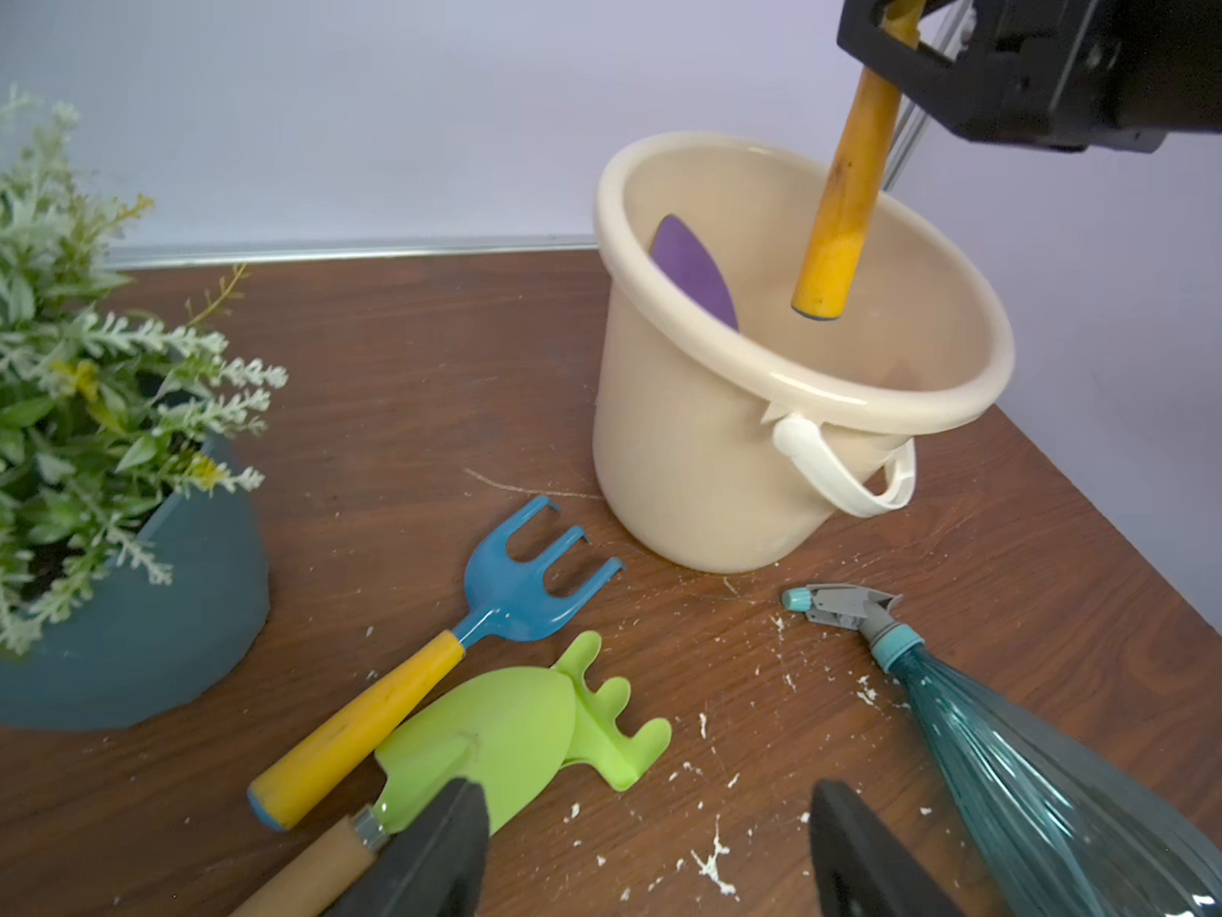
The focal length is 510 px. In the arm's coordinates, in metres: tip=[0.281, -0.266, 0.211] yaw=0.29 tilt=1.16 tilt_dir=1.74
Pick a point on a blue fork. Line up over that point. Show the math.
Blue fork: at (515, 609)
Where the gripper would land: (532, 875)
Error right in the picture ≈ -0.026 m
Error up in the picture ≈ 0.114 m
Picture right, in the arm's axes = (cos(yaw), sin(yaw)) = (cos(0.29), sin(0.29)) = (0.958, 0.286)
Picture up, in the arm's axes = (-sin(yaw), cos(yaw)) = (-0.286, 0.958)
Move = error right × picture right + error up × picture up = -0.026 × (0.958, 0.286) + 0.114 × (-0.286, 0.958) = (-0.058, 0.102) m
New position = tip + move = (0.281, -0.266) + (-0.058, 0.102) = (0.223, -0.164) m
Distance to move = √((-0.058)² + 0.102²) = 0.117 m
Already lined up (within 0.02 m)? 0.117 ≥ 0.02, so no
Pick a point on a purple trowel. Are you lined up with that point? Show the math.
Purple trowel: at (678, 253)
Where the gripper would land: (532, 875)
Error right in the picture ≈ 0.037 m
Error up in the picture ≈ 0.282 m
Picture right, in the arm's axes = (cos(yaw), sin(yaw)) = (cos(0.29), sin(0.29)) = (0.958, 0.286)
Picture up, in the arm's axes = (-sin(yaw), cos(yaw)) = (-0.286, 0.958)
Move = error right × picture right + error up × picture up = 0.037 × (0.958, 0.286) + 0.282 × (-0.286, 0.958) = (-0.045, 0.281) m
New position = tip + move = (0.281, -0.266) + (-0.045, 0.281) = (0.236, 0.015) m
Distance to move = √((-0.045)² + 0.281²) = 0.285 m
Lined up (within 0.02 m)? 0.285 ≥ 0.02, so no
